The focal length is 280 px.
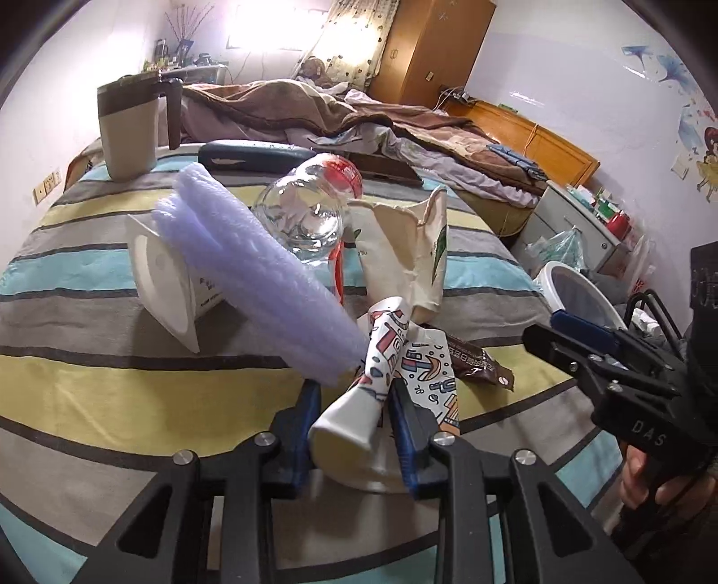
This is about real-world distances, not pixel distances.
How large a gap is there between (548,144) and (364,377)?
172.6 cm

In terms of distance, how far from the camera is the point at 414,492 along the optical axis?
6.4 cm

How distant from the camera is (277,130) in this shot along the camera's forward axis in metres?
0.655

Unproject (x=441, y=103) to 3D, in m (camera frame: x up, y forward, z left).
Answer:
(1.643, 1.605, -0.663)

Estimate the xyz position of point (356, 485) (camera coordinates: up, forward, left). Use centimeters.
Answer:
(-7.0, 9.8, 0.0)

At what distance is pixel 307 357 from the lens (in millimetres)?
102

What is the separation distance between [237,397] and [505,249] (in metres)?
0.320

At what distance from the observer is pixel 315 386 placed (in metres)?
0.103

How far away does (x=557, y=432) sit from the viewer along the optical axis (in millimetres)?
142

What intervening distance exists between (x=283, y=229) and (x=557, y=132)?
183.9 cm

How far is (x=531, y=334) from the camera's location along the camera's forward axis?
133 millimetres

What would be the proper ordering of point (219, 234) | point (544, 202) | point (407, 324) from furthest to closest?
point (544, 202)
point (407, 324)
point (219, 234)

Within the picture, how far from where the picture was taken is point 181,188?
85 mm

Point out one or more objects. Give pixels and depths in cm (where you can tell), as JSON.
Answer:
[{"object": "empty clear bottle", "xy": [305, 211]}, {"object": "lilac foam roll", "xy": [251, 279], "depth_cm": 9.2}, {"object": "beige mug", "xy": [130, 130]}, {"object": "striped cloth", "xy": [112, 387]}, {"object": "crushed patterned paper cup", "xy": [382, 360], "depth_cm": 10.1}, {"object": "flattened beige paper cup", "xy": [404, 252], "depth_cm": 17.0}]

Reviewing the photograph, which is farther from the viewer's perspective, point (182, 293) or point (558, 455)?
point (558, 455)

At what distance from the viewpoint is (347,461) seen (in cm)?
8.4

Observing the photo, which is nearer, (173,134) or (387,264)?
(387,264)

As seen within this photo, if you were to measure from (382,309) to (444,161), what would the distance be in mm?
954
